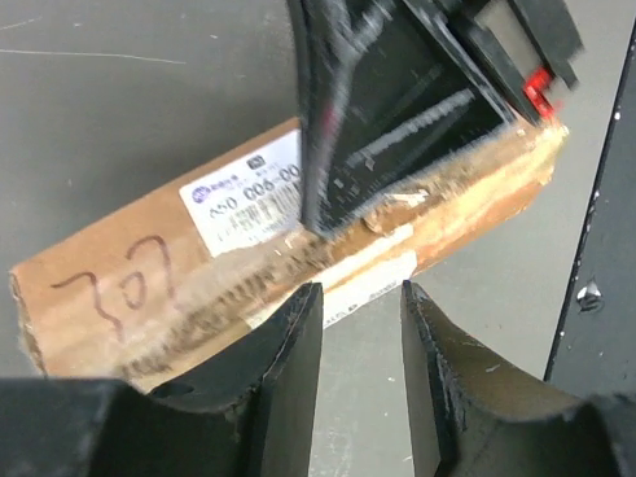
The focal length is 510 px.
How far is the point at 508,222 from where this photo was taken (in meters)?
0.309

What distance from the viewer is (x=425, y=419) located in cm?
8.2

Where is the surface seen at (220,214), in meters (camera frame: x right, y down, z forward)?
(-0.039, -0.010, 0.209)

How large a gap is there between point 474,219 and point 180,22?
0.188 m

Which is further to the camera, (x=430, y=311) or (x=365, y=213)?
(x=365, y=213)

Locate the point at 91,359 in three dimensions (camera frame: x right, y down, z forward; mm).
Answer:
(-83, 45, 193)

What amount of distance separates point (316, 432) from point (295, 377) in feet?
0.729

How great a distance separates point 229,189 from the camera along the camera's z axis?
21.3cm

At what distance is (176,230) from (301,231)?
51 mm

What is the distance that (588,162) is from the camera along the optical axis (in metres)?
0.315

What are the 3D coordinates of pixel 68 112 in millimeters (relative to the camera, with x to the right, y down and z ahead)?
(-129, -66, 270)

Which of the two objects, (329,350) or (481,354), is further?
(329,350)

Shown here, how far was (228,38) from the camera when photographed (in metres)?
0.280

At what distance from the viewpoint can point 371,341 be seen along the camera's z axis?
0.300 meters

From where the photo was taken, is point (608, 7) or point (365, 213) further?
point (608, 7)

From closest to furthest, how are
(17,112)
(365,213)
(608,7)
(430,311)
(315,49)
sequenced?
(430,311)
(315,49)
(365,213)
(17,112)
(608,7)

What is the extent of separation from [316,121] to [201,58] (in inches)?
6.02

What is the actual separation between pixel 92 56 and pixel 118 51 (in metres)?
0.013

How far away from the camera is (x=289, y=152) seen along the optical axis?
0.214 m

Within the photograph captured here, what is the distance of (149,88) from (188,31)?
0.037m

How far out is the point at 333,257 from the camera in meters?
0.197

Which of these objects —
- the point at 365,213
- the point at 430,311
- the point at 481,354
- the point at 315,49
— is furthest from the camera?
the point at 365,213

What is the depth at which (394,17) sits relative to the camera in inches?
4.84
